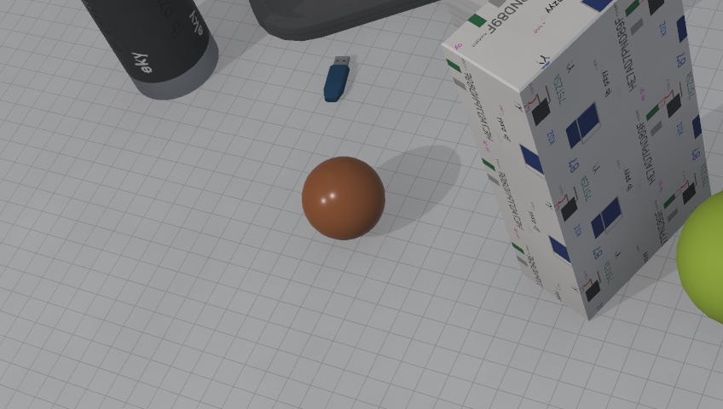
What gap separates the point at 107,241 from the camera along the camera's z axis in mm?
740

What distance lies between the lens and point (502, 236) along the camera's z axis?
0.674 m

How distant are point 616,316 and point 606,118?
0.370 feet

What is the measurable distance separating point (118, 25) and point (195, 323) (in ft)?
0.527

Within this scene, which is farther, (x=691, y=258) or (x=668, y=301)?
(x=668, y=301)

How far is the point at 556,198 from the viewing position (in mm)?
563

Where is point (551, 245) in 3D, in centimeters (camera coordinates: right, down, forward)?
(7.9, 1.7, 60.1)

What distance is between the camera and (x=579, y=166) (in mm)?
563

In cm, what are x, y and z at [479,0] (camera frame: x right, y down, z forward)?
(5.9, -10.1, 71.9)

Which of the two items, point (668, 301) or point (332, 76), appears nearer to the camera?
point (668, 301)

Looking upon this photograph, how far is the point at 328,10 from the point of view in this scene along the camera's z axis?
775mm

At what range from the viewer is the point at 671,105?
0.587 metres

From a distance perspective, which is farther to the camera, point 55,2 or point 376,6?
point 55,2

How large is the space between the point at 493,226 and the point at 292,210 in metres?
0.104

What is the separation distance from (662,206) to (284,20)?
0.825 feet

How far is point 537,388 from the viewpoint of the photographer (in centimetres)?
62.5

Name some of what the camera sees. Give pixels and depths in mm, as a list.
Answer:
- box [583, 134]: 553 mm

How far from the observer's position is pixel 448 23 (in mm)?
761
